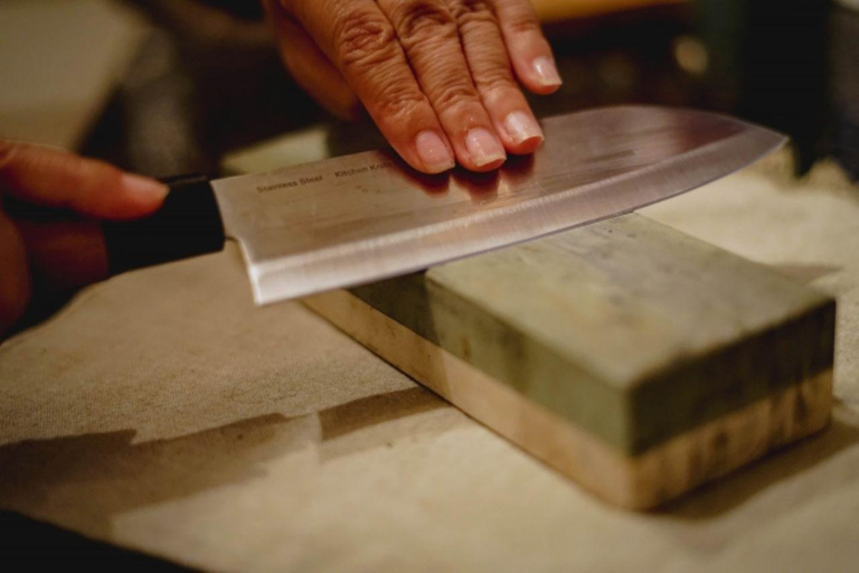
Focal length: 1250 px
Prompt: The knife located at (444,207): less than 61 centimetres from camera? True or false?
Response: true

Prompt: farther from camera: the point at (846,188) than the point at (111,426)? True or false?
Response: true

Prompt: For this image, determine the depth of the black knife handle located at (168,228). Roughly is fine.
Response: Maybe 38 centimetres.

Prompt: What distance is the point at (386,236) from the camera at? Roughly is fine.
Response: 37 centimetres.

